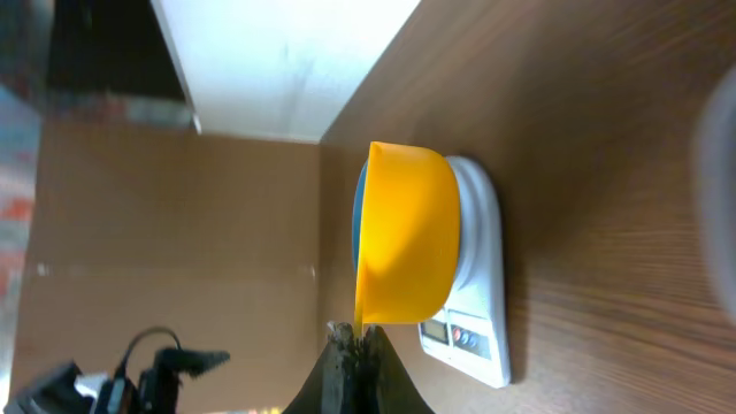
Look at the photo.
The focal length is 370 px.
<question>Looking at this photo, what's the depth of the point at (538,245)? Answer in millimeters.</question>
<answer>308 mm</answer>
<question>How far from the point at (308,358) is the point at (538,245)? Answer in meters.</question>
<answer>0.949 m</answer>
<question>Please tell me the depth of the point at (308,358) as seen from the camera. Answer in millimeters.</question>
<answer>1103 mm</answer>
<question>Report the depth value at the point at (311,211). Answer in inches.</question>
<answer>46.1 in</answer>
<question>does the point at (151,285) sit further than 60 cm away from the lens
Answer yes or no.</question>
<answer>yes</answer>
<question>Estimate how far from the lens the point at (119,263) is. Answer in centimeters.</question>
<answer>99.7 cm</answer>
